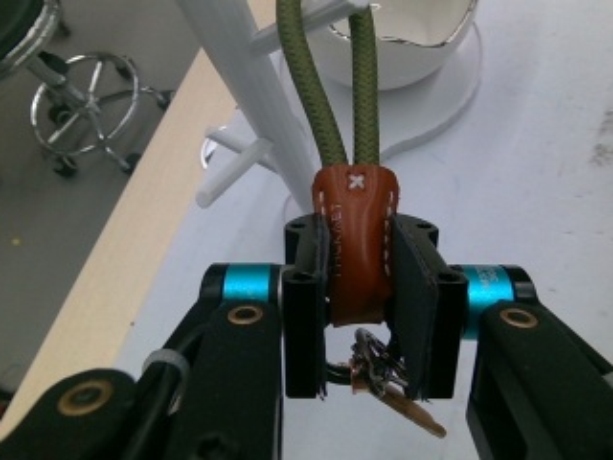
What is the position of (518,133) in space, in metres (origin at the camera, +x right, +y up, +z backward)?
(0.161, 0.073, -0.309)

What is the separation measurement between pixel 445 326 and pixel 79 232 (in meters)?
1.242

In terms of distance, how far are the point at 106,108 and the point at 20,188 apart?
348 mm

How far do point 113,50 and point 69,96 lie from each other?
36.8 centimetres

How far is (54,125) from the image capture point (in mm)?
1254

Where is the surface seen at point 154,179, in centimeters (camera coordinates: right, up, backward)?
(-14.2, 4.7, -39.2)

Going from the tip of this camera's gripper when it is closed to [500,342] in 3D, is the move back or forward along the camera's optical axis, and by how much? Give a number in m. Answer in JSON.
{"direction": "back", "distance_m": 0.048}

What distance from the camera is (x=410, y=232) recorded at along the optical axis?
101mm

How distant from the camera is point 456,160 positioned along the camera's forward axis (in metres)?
0.313

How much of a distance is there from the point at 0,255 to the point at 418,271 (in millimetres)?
1400

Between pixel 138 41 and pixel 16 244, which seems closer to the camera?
pixel 16 244

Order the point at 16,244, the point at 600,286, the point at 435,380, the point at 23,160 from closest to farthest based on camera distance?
the point at 435,380, the point at 600,286, the point at 16,244, the point at 23,160

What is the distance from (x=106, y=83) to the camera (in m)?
1.267

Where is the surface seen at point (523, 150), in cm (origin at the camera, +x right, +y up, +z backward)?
(16.2, 5.9, -30.4)

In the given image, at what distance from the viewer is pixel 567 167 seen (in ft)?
0.964

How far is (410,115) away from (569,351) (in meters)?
0.280

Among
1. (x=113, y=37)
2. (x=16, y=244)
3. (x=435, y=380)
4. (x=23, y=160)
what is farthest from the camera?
(x=113, y=37)

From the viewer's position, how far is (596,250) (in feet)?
0.894

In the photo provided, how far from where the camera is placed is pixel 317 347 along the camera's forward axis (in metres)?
0.081

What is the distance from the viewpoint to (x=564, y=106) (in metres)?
0.308

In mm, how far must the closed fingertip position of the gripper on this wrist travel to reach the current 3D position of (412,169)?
223

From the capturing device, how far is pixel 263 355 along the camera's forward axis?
6.2 centimetres

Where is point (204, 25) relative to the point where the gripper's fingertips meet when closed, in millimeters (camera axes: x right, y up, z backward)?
(-45, 72, -20)

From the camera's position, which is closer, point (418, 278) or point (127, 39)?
point (418, 278)

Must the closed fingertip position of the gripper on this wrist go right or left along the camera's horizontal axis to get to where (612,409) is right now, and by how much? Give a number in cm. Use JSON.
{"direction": "right", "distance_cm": 2.6}

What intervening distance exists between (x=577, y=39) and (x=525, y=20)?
0.142 ft

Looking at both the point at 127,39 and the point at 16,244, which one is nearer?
the point at 16,244
